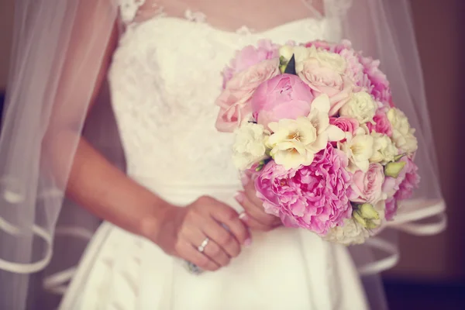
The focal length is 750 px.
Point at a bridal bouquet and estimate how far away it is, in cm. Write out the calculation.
Location: (318, 137)
Edges: (246, 47), (388, 219)
Span in pixels = √((388 − 246)² + (219 − 47)²) = 223 px
True span ≈ 26.7 cm
Depth = focal length × true span / span in pixels = 750 × 26.7 / 223 = 89.8 cm
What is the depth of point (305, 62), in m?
0.92
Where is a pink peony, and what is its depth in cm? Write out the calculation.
Location: (308, 191)
Edges: (257, 195), (349, 189)
Span in pixels = √((349 − 257)² + (195 − 189)²) = 92 px
True span ≈ 10.7 cm
Depth = focal length × true span / span in pixels = 750 × 10.7 / 92 = 87.2 cm
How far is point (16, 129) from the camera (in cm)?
102.8
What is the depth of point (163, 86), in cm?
111.0
